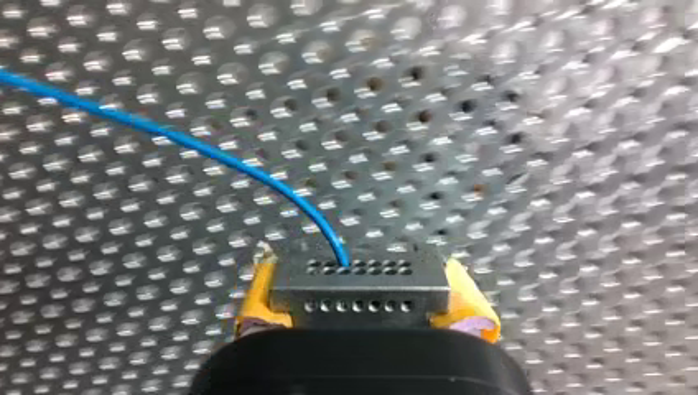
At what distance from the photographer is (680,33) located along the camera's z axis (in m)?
0.20

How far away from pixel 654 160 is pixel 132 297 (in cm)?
27.0

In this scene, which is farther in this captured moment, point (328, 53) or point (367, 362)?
point (328, 53)

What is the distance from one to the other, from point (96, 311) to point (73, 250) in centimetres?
3.7

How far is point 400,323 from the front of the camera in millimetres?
115

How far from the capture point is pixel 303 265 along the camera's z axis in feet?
0.39

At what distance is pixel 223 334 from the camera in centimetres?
27.6

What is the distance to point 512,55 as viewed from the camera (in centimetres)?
21.3

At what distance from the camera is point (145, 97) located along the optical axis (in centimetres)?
23.2

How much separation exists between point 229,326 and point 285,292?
0.579 feet

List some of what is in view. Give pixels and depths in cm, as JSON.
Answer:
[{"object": "connector", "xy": [358, 283], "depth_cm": 11.2}]

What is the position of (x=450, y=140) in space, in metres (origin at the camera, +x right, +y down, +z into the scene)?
(0.046, -0.033, 0.228)

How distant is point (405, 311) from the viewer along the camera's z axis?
113mm

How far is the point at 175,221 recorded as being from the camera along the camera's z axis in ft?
0.83

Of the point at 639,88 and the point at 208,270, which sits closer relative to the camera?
the point at 639,88

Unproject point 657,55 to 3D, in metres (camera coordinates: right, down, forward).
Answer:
(0.128, -0.065, 0.208)

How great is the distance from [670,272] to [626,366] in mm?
57

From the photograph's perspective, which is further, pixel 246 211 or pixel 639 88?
pixel 246 211
